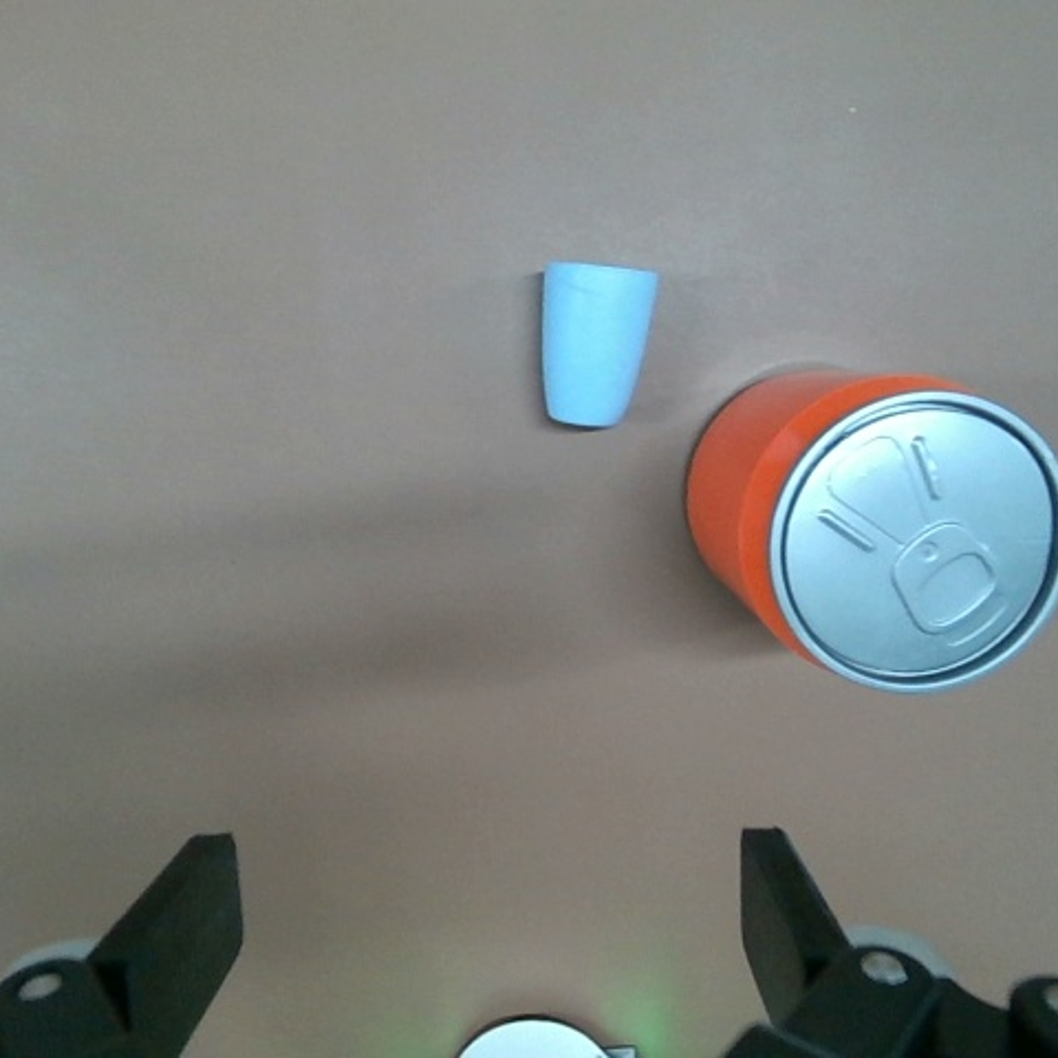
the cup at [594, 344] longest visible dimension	113 millimeters.
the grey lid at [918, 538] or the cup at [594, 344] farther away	The cup.
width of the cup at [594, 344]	73 millimeters.
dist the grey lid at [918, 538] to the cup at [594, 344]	243 millimeters.
